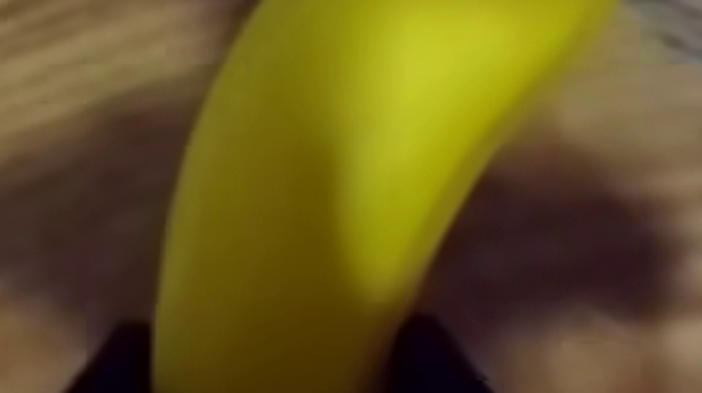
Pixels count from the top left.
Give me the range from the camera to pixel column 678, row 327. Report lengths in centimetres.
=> 19.7
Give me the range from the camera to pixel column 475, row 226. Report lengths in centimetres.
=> 20.0
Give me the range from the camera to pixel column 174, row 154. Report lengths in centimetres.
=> 20.2
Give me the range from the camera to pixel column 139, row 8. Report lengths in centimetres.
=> 19.5
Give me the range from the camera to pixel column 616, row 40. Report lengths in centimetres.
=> 18.6
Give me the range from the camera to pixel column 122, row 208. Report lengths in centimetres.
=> 20.6
